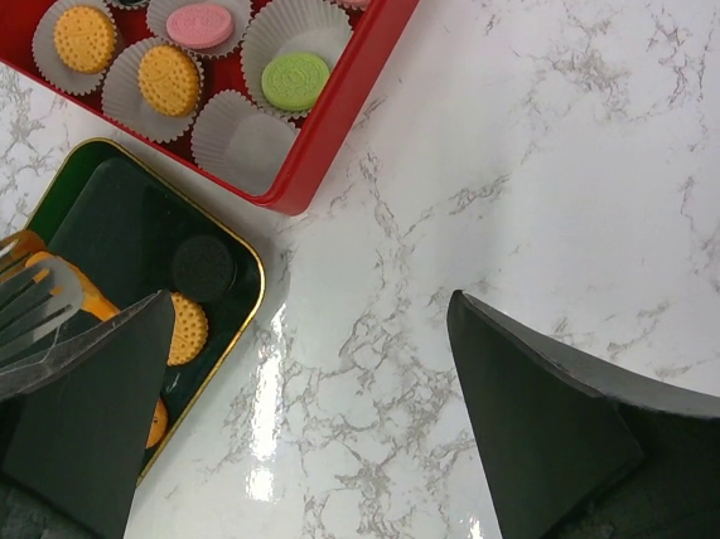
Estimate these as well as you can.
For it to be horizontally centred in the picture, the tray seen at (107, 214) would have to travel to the right.
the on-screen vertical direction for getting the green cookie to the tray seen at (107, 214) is down
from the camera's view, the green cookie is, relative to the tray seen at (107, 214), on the right.
